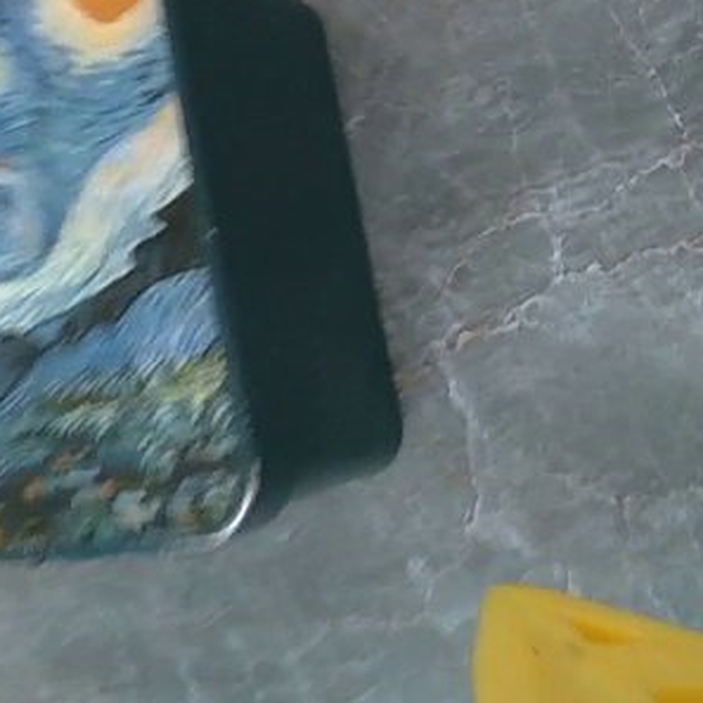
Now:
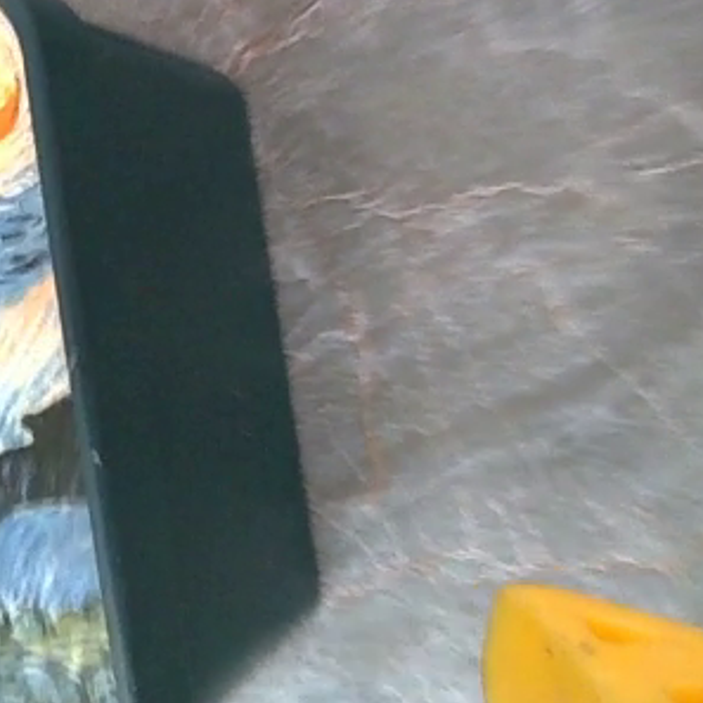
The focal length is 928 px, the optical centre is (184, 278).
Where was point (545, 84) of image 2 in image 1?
out of view
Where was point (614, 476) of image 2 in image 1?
out of view
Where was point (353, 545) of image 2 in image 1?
out of view
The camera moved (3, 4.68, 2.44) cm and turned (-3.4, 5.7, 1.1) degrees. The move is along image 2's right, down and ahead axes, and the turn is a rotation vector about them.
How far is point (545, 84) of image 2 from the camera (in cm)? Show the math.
In image 1: out of view, so can't triangulate
Depth by eye ≈ 16.8 cm
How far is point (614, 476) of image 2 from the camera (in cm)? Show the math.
In image 1: out of view, so can't triangulate
Depth by eye ≈ 16.4 cm
